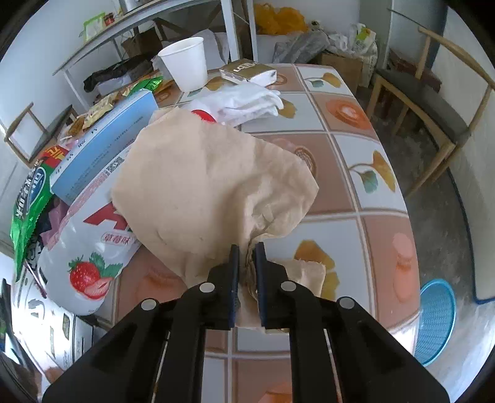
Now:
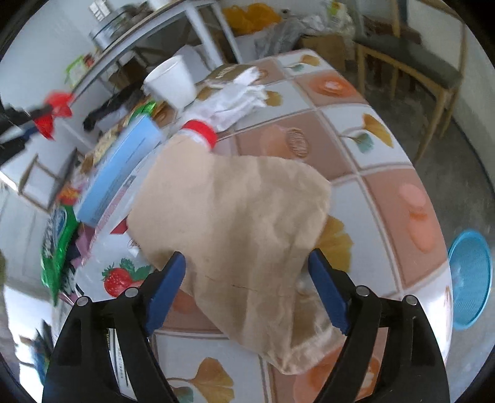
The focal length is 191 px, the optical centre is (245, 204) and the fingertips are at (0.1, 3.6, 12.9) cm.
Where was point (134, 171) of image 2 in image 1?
[123, 153]
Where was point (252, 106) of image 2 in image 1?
[264, 112]
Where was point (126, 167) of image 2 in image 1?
[115, 145]
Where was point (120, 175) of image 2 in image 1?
[107, 152]
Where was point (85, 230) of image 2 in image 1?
[60, 203]
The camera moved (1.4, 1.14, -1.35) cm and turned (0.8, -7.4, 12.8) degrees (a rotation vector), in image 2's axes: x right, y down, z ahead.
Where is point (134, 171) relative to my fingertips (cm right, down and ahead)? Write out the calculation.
Same point in image 1: (123, 153)
Lens distortion: too large to triangulate
Estimated depth ≈ 14.1 cm
Right of the camera ≈ -9.4 cm
Down from the camera ≈ -2.8 cm
Offset = (right, down, depth) - fingertips = (-9.4, -2.8, 14.1) - (0.1, 3.6, 12.9) = (-9.5, -6.4, 1.2) cm
Between the fingers? no
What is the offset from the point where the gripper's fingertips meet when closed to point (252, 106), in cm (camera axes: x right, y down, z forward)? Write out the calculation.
Same point in image 1: (264, 112)
Lens distortion: small
Corrected for the turn = (264, 112) rotated by (-0.8, 7.4, -12.8) degrees = (268, 109)
Parallax in x = 268 - 252 = 16 px
Pixels from centre = 268 - 245 = 23 px
Depth = (focal length · move right - pixels from centre · move ahead) / parallax = (191 · 1.4 - 23 · (-1.35)) / 16 = (267.4 - (-31.05)) / 16 = 298.45 / 16 = 18.7 cm
Right of the camera ≈ 0.8 cm
Down from the camera ≈ -10.6 cm
Offset = (right, down, depth) - fingertips = (0.8, -10.6, 18.7) - (0.1, 3.6, 12.9) = (0.7, -14.2, 5.8) cm
Between the fingers? no
